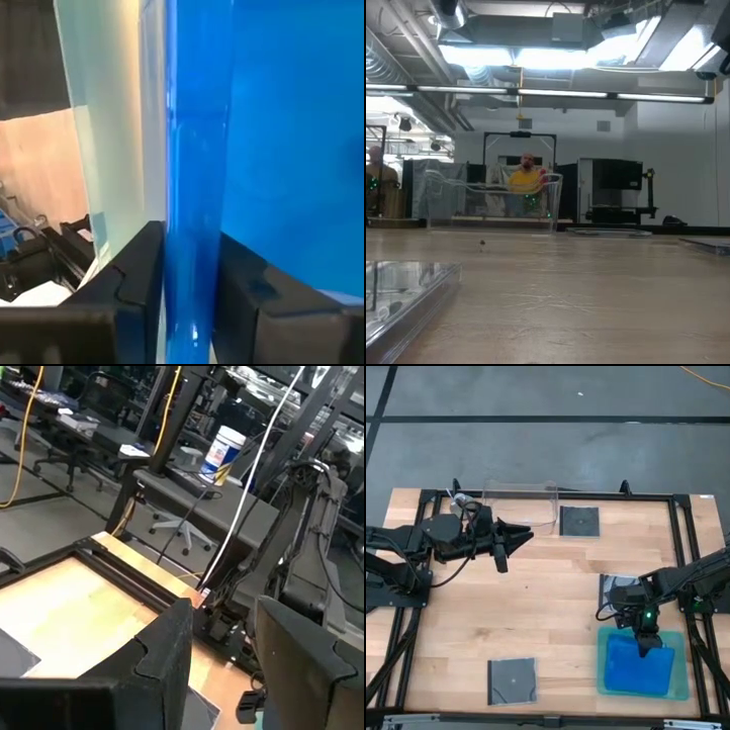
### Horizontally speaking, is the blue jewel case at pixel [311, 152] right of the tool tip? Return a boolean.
true

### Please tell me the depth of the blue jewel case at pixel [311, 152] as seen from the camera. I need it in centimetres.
14.8

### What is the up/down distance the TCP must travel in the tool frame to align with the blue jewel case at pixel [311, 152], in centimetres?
1.6 up

